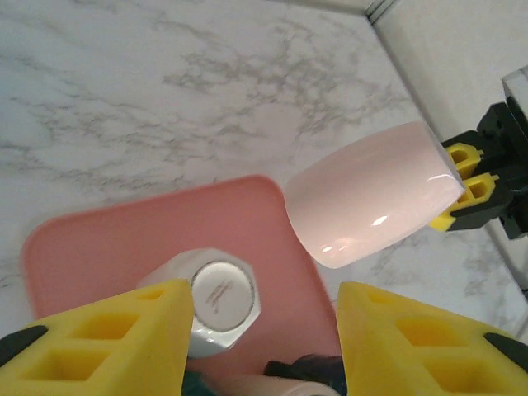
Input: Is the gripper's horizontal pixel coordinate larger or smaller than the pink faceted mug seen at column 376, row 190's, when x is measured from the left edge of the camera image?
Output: Smaller
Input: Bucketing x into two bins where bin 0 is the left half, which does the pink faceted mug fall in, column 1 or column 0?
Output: Column 1
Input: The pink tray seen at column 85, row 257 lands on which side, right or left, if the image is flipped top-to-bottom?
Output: Left
